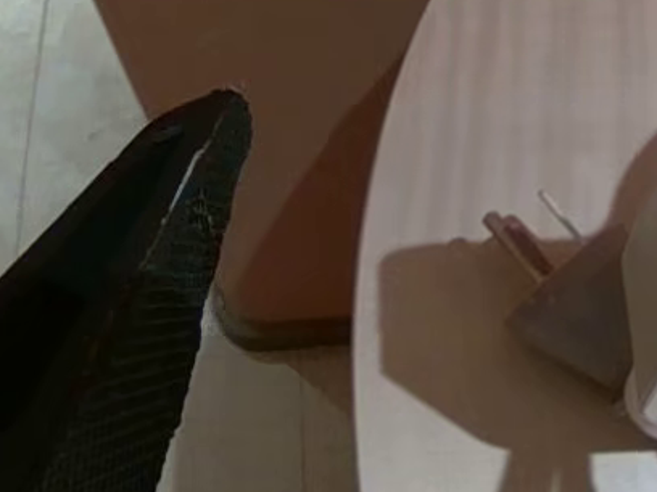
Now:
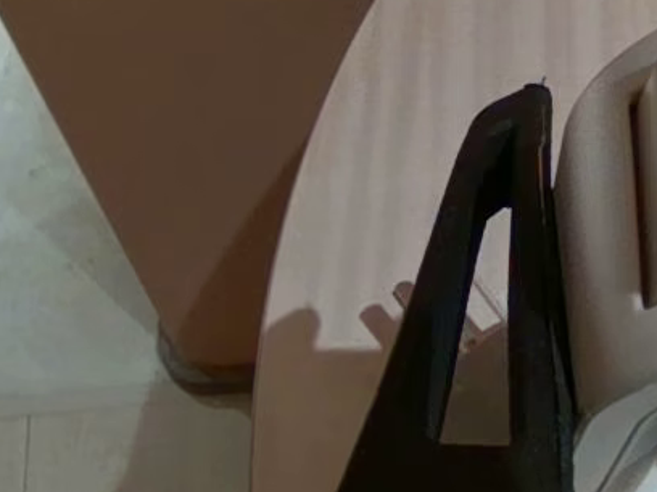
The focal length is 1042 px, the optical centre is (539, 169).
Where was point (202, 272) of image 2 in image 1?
[256, 229]
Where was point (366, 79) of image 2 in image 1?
[452, 17]
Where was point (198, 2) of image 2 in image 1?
out of view
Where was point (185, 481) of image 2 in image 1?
[236, 432]
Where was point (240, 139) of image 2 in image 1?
[300, 97]
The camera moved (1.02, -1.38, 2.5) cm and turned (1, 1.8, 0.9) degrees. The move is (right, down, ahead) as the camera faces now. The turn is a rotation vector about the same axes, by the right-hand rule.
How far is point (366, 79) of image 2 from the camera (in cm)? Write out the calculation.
Match in image 1: (452, 17)
Lens distortion: small
With the camera's turn undone = (452, 17) rotated by (-1, -1.8, -0.9) degrees = (417, 37)
Disparity in x = 417 − 366 = 51 px
Pixels from centre = 417 − 539 = -122 px
Depth = (focal length × move right − pixels from centre × move ahead) / disparity = (1042 × 1.02 − (-122) × 2.5) / 51 = (1062.84 − (-305)) / 51 = 1367.84 / 51 = 26.8 cm
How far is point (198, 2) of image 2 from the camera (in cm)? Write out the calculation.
Match in image 1: out of view, so can't triangulate
Estimated depth ≈ 55.3 cm
